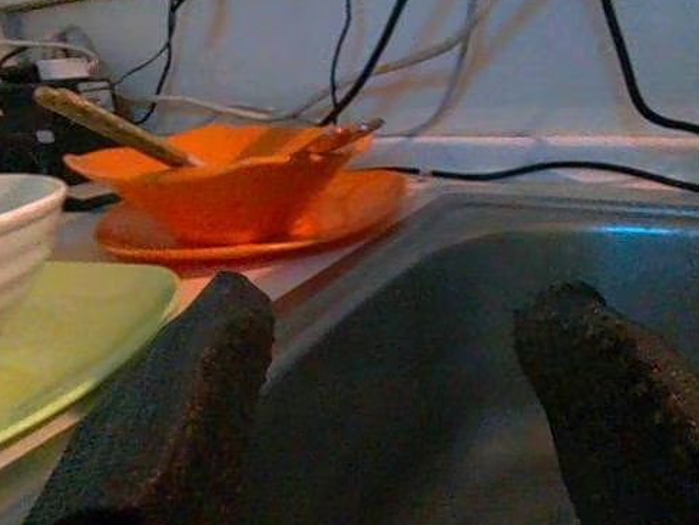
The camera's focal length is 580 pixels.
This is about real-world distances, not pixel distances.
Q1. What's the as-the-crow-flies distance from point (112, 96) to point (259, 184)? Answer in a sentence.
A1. They're about 396 millimetres apart.

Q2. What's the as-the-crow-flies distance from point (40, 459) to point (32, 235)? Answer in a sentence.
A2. They're about 71 millimetres apart.

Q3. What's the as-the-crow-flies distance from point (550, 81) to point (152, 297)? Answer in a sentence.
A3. They're about 324 millimetres apart.

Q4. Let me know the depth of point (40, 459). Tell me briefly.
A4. Approximately 169 millimetres.

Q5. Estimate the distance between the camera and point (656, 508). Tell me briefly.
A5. Maybe 66 millimetres.

